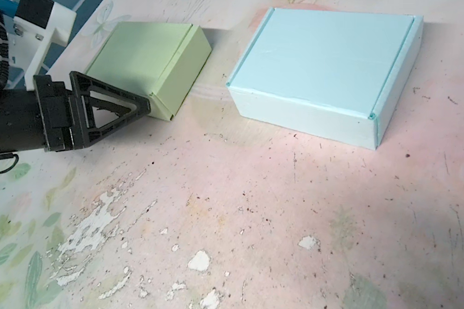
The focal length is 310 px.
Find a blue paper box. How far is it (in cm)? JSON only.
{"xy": [323, 61], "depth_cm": 28.1}
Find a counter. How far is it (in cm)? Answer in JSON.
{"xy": [287, 193], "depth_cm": 28.6}
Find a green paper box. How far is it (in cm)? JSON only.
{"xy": [150, 66], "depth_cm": 37.8}
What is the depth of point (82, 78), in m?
0.297
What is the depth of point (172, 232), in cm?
31.3
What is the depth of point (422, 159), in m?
0.254
